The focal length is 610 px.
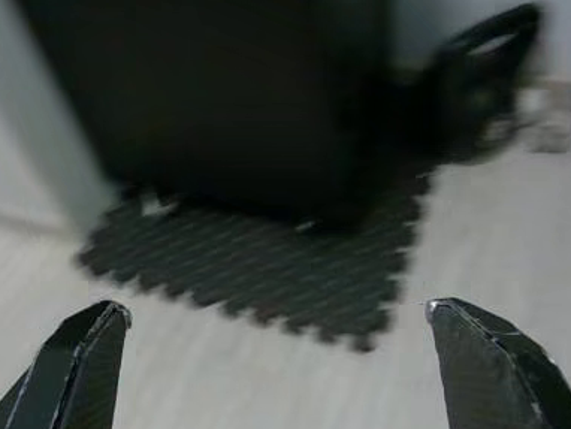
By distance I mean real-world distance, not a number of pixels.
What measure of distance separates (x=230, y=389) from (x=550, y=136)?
67.9 centimetres

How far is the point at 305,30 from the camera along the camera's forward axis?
81.9cm

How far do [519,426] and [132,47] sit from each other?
2.793ft

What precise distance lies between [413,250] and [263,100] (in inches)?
13.52

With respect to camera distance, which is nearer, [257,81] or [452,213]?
[257,81]

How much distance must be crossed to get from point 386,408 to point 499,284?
0.253 meters

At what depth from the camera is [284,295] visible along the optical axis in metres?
0.963

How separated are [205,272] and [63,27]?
43.7cm

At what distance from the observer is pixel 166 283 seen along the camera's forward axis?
3.363 feet

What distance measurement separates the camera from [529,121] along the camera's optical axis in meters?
1.099

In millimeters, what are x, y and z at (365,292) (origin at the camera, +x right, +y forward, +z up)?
(121, 937, -119)

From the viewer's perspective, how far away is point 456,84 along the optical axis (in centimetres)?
99.1

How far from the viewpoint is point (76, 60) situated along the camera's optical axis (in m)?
0.904

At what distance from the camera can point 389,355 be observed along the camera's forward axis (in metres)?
0.882

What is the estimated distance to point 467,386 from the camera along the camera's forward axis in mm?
99

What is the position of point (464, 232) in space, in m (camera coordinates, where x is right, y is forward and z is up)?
(0.282, 0.990, -0.030)

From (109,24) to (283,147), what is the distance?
29.3 centimetres

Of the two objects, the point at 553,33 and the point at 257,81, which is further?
the point at 553,33

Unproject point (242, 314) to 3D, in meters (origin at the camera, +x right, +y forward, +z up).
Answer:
(-0.068, 0.965, -0.160)

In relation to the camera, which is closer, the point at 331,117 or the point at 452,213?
the point at 331,117

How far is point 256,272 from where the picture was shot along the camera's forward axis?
1001 mm
